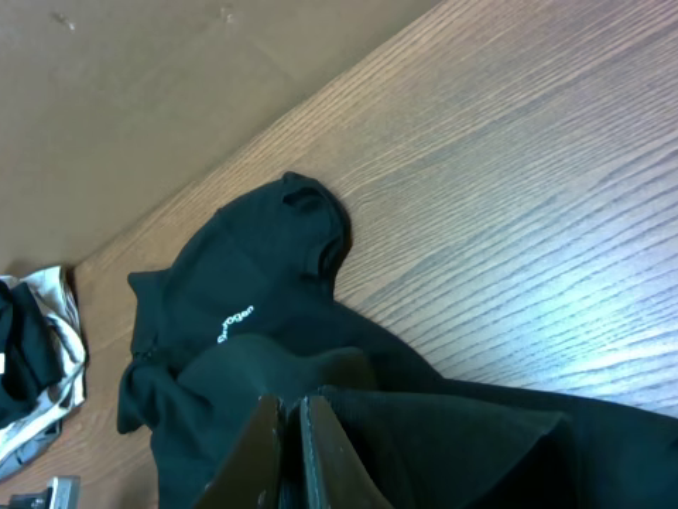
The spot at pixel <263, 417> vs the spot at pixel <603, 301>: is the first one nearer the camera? Yes.
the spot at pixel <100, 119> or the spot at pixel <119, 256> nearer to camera The spot at pixel <100, 119>.
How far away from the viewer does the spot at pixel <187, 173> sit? 616 mm.
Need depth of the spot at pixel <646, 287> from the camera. 336 mm.
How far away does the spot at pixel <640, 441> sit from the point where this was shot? 303 mm.
